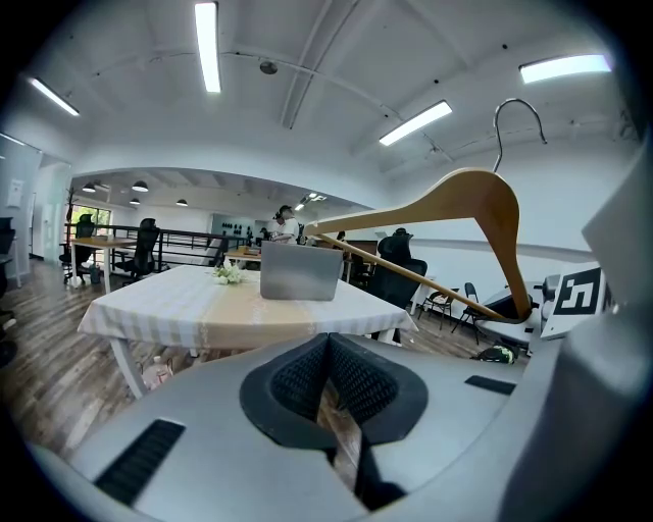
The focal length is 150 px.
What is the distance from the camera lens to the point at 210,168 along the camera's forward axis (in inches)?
92.27

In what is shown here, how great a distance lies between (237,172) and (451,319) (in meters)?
5.336

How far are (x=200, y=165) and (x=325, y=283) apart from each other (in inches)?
138.24

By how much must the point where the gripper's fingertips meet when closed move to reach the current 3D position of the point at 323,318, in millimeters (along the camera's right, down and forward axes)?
(-19, 168, 448)

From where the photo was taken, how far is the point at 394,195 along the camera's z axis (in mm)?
3995

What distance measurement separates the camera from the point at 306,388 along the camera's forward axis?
7.6 centimetres

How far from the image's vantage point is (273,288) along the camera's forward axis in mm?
672

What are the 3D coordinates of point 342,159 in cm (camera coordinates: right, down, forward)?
(38.2, -249.6, 341.8)

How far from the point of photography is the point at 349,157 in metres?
3.478

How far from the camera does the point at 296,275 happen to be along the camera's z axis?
2.259 feet

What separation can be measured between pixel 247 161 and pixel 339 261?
321.9 centimetres

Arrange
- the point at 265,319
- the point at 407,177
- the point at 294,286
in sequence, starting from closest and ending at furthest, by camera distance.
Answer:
1. the point at 265,319
2. the point at 294,286
3. the point at 407,177

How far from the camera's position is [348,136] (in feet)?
9.956

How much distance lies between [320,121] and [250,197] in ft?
9.710

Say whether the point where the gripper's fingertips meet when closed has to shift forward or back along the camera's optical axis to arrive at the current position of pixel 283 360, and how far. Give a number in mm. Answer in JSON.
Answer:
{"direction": "back", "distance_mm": 40}

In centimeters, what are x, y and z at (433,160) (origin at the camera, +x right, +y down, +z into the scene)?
(239.3, -224.6, 271.0)

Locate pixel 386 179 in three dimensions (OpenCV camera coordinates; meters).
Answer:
(1.713, -2.319, 4.004)

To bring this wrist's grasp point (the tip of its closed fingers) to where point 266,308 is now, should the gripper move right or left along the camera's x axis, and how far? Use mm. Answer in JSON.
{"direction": "left", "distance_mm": 243}

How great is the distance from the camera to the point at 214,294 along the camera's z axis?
1.933ft

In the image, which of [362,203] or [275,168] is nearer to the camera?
[275,168]

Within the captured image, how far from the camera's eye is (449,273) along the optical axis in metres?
2.613

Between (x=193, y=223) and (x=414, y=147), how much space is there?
604.5cm

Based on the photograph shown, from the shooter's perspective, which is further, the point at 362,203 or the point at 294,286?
the point at 362,203

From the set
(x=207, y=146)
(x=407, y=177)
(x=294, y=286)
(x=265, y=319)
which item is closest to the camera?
(x=265, y=319)

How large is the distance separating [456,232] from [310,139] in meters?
3.743

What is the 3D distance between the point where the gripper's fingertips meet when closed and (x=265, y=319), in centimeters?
44.9

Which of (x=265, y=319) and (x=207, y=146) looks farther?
(x=207, y=146)
